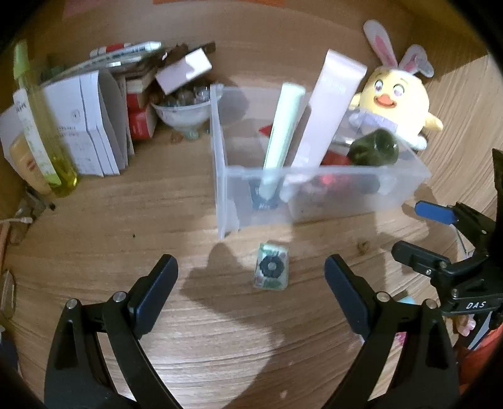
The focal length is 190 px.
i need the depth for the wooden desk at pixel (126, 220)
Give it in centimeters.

Estimated at 16.5 centimeters.

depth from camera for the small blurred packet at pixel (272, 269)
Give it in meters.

Its depth is about 0.143 meters.

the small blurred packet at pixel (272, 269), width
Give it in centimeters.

I'd put it at 2.6 centimeters.

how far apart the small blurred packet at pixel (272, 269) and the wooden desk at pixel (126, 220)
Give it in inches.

They're about 5.8 inches apart.

